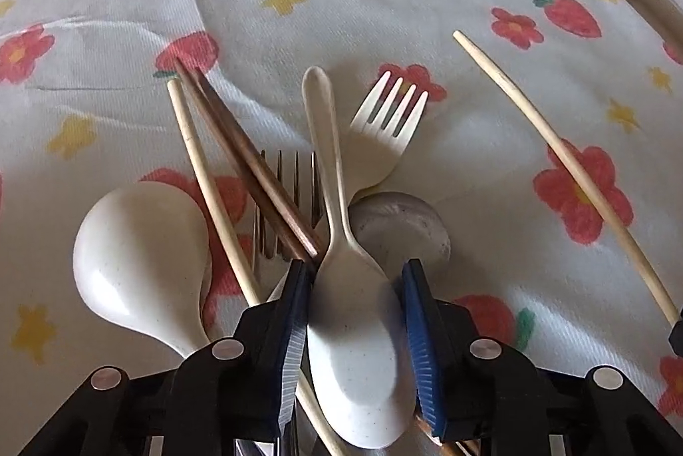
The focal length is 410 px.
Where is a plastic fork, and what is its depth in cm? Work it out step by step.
Pixel: (374, 142)
Edges: (349, 125), (401, 155)
Size in the image = √((401 - 349)² + (155 - 125)²) = 60 px
Actual size ≈ 2.4 cm
Depth = focal length × actual size / size in the image = 410 × 2.4 / 60 = 16.4 cm
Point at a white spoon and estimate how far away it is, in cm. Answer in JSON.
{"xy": [356, 337], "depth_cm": 10.8}
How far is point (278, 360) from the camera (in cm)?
7.8
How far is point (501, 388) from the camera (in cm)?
6.6
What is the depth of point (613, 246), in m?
0.16
